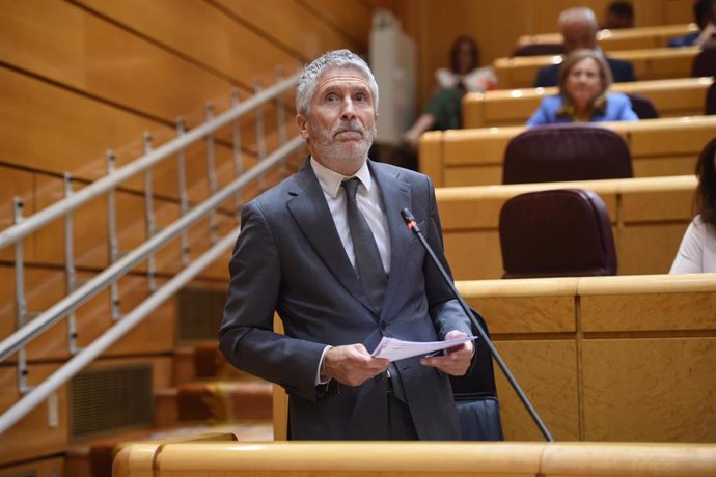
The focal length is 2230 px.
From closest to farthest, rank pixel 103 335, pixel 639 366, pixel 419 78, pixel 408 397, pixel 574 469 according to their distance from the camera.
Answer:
1. pixel 574 469
2. pixel 408 397
3. pixel 639 366
4. pixel 103 335
5. pixel 419 78

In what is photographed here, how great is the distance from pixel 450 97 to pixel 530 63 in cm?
77

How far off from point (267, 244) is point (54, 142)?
249cm

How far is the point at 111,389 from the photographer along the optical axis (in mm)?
5301

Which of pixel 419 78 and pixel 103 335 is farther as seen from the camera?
pixel 419 78

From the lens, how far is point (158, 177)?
598 centimetres

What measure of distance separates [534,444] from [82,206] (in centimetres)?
336

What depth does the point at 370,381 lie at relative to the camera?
2.54 m

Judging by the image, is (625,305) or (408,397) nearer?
(408,397)

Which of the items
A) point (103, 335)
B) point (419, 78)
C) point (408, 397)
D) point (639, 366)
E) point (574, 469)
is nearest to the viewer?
point (574, 469)

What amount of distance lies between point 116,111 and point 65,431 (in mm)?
1030

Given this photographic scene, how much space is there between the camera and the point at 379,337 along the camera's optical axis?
8.30 ft

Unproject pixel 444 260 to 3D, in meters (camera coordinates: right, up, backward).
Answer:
(0.10, -0.03, -2.70)

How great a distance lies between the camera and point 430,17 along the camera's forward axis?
11141 mm

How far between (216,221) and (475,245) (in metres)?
1.94

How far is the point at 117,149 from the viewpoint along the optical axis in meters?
5.56

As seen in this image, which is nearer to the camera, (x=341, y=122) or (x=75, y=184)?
(x=341, y=122)

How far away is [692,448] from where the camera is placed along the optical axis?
72.2 inches

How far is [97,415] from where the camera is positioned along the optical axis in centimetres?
518

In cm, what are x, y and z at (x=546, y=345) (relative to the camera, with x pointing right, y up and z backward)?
(29, -16, -340)

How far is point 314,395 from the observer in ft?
8.14

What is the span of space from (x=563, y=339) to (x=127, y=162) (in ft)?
7.97

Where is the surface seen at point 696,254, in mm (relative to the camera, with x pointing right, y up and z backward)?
(589, -28, -3867)
